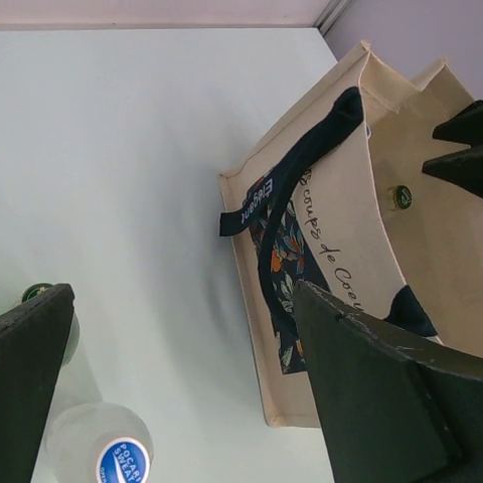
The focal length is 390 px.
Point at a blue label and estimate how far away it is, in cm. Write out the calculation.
Location: (124, 463)
Edge pixels: (100, 460), (149, 460)
Apparent size = 149 - 100 = 49 px
Real size ~ 2.7 cm
Depth = focal length * real size / apparent size = 390 * 2.7 / 49 = 21.5 cm
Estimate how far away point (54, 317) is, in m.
0.130
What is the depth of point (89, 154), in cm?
51.0
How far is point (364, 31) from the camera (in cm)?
78.8
